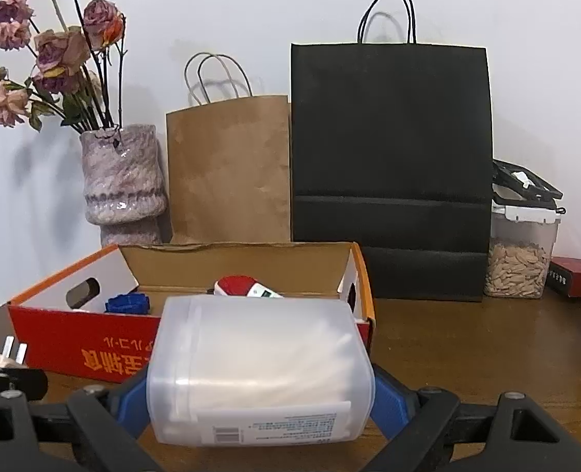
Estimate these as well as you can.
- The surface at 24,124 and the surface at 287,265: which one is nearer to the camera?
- The surface at 287,265
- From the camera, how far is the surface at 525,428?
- 7.2 centimeters
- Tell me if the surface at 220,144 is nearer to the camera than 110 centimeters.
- Yes
